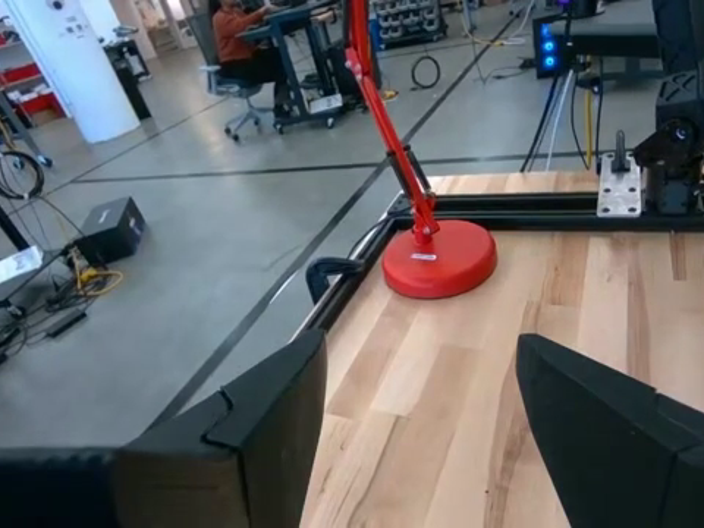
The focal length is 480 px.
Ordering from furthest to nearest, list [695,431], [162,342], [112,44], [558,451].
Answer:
1. [112,44]
2. [162,342]
3. [558,451]
4. [695,431]

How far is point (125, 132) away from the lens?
5.695 m

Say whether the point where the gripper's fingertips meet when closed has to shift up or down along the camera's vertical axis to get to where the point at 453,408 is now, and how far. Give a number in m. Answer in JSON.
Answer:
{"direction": "down", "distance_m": 0.111}

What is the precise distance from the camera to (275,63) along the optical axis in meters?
3.899

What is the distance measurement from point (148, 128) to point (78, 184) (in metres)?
1.376

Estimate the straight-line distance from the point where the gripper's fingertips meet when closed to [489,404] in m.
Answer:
0.346

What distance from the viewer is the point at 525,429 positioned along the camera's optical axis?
15.30 inches

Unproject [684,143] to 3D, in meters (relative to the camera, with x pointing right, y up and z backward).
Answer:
(0.351, 0.128, -0.479)

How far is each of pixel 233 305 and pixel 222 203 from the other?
1.289m

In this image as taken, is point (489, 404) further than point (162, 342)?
No

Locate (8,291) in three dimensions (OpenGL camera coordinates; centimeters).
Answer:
(-195.9, -15.6, -280.4)

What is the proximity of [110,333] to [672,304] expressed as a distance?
7.836 feet

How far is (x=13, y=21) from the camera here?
4888 mm

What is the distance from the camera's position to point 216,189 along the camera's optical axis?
3.564 m

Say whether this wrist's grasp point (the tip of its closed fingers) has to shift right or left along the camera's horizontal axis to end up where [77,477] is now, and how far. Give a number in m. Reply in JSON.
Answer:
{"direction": "left", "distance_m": 0.037}

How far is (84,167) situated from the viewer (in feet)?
16.304

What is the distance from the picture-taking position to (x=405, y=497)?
368mm

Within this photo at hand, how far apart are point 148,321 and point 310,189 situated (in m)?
1.304

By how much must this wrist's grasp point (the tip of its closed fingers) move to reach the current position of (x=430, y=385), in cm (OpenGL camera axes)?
(6.0, -9.7, -34.8)

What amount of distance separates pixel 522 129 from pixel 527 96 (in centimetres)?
68.2

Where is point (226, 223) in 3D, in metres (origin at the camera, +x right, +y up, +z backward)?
(-0.780, 0.252, -3.028)

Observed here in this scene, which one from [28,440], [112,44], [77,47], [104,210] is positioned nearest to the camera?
[28,440]

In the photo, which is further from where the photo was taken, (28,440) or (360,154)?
(360,154)

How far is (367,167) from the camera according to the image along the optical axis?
318.0 centimetres

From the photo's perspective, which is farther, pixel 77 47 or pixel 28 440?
pixel 77 47

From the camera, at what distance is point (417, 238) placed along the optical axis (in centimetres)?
61.5

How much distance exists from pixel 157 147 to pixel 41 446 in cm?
376.5
